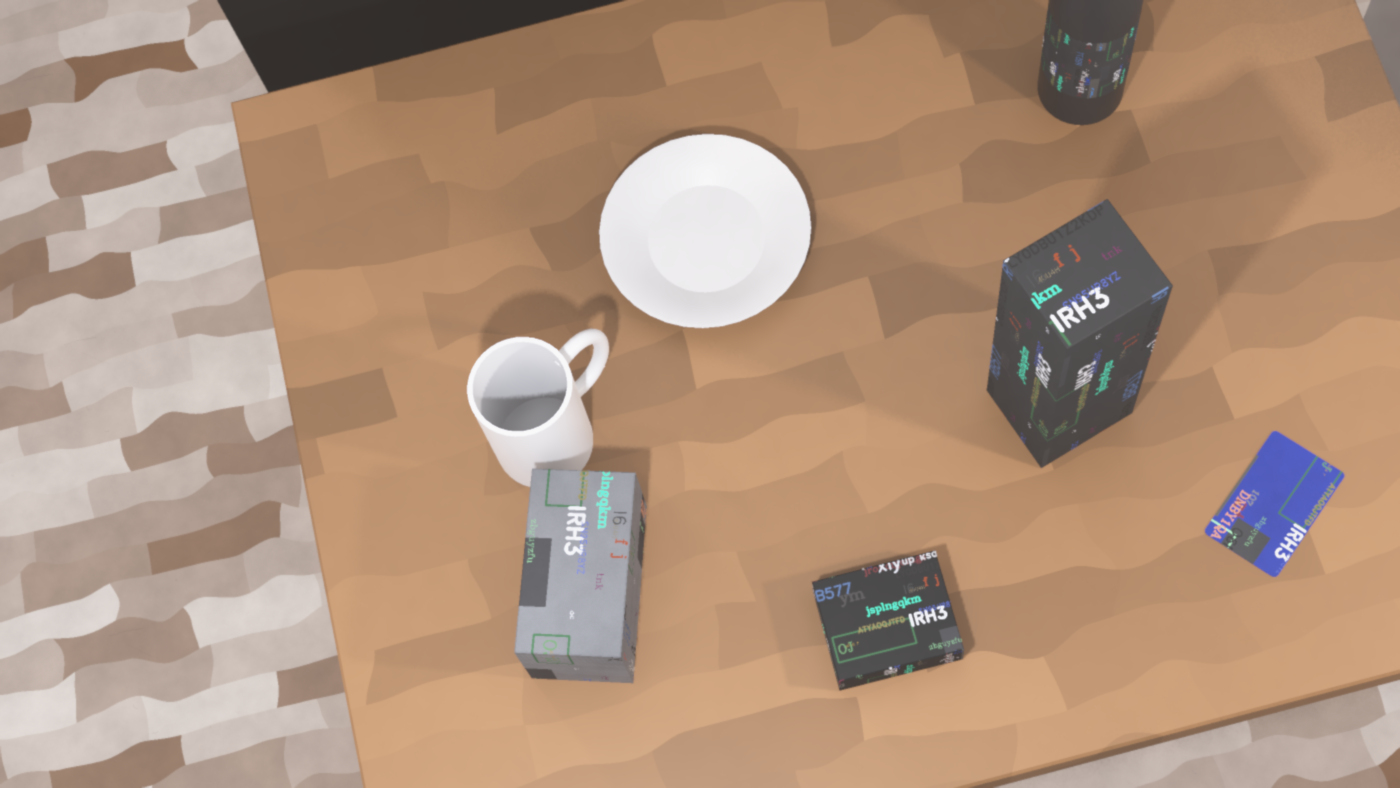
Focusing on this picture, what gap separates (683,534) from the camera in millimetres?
1439

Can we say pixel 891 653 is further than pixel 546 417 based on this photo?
No

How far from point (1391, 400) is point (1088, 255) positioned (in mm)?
306

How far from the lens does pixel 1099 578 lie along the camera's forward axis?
4.614 ft

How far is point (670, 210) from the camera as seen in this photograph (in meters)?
1.516

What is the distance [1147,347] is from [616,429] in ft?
1.186

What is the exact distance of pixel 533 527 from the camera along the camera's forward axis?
53.99 inches

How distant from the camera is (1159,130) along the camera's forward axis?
59.55 inches

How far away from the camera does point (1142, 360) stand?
4.406 ft

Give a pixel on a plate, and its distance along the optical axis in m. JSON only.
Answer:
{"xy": [705, 231], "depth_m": 1.509}

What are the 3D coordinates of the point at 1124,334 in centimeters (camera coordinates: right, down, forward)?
(24.7, -3.5, 127.1)

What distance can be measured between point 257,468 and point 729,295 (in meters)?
0.906

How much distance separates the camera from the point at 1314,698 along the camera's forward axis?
4.532ft

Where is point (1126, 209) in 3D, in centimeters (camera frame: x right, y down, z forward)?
(29.2, -12.6, 149.4)

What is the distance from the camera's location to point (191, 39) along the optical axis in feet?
7.963

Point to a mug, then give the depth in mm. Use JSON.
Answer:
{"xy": [533, 396], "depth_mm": 1471}

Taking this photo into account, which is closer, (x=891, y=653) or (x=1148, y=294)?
(x=1148, y=294)

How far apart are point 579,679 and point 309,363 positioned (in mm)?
296

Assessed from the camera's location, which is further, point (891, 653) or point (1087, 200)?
point (1087, 200)
